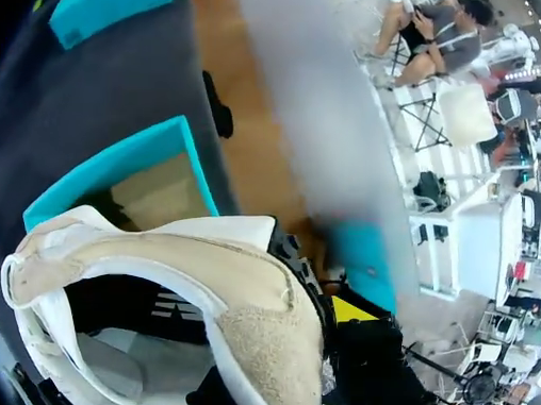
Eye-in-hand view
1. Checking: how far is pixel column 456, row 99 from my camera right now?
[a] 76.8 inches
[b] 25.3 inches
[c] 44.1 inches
[c] 44.1 inches
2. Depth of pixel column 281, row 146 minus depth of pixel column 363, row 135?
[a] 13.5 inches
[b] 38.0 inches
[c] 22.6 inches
[c] 22.6 inches
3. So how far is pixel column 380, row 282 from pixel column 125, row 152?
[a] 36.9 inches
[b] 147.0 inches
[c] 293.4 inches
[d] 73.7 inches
[a] 36.9 inches
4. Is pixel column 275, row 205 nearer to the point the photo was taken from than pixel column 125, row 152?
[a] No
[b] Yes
[a] No
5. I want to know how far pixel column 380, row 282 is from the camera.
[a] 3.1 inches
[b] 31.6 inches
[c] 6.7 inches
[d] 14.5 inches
[b] 31.6 inches
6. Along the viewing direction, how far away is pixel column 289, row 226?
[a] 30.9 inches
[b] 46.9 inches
[b] 46.9 inches
